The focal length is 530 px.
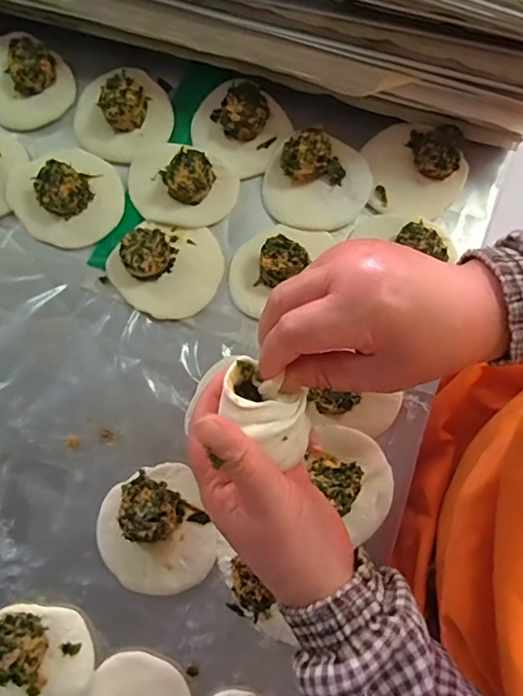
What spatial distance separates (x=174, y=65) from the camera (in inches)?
19.22

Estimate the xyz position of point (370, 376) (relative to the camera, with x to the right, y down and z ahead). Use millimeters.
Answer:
(54, 14, 261)

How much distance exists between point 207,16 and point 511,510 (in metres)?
0.424

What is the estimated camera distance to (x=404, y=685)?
0.245m

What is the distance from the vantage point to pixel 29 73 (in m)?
0.462

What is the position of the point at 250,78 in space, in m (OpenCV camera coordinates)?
(-0.010, -0.241, 0.470)

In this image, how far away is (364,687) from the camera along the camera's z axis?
9.52 inches

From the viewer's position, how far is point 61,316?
1.467 ft

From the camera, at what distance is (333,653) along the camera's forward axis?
0.824 feet

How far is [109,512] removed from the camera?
0.409 m

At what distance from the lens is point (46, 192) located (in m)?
0.440

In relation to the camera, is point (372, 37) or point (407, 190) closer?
point (372, 37)

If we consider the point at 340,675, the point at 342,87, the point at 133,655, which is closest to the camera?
the point at 340,675

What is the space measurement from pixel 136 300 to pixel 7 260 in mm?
122

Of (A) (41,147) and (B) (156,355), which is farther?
(A) (41,147)

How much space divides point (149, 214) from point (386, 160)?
0.698ft

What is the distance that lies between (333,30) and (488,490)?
36.0 centimetres

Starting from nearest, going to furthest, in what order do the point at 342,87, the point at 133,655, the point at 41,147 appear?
the point at 133,655 → the point at 342,87 → the point at 41,147

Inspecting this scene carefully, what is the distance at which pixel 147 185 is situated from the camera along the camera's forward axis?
46.4 centimetres

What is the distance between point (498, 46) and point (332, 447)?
333mm

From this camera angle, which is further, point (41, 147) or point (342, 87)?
point (41, 147)

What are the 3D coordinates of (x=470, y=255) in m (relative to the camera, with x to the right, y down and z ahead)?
(0.114, -0.050, 0.287)

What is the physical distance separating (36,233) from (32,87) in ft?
0.443
